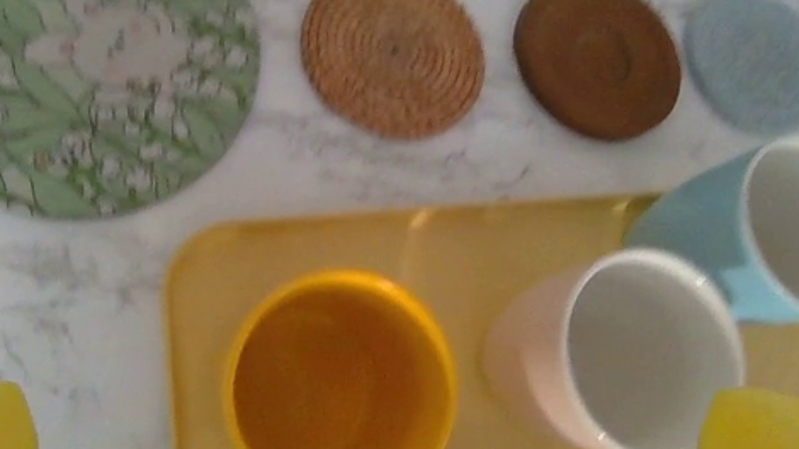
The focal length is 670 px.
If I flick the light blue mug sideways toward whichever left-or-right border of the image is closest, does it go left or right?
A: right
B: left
A
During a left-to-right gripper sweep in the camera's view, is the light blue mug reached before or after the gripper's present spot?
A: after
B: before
A
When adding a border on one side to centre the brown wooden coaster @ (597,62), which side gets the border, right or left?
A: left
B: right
B
